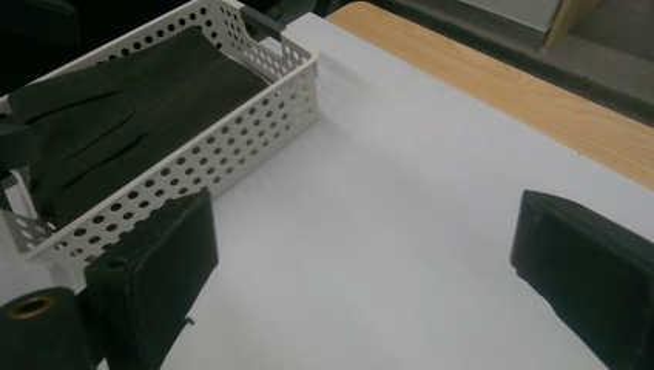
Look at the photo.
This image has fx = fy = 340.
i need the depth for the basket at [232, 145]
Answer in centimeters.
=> 30.7 centimeters
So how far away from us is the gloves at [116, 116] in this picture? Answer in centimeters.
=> 32.9 centimeters
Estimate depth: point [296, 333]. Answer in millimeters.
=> 257 millimeters
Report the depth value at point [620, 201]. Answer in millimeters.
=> 281 millimeters
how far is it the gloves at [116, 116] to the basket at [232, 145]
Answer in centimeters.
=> 12.7 centimeters
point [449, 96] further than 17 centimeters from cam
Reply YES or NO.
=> YES
